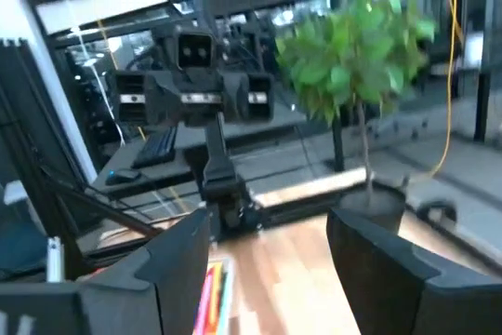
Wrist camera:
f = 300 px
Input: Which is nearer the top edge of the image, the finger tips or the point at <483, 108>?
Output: the point at <483, 108>
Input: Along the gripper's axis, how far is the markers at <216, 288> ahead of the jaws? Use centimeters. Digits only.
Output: 30.4
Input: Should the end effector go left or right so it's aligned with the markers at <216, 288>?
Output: left
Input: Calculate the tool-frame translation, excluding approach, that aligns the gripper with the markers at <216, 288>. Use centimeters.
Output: left 5.8; down 31.0
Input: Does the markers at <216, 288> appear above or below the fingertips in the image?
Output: below
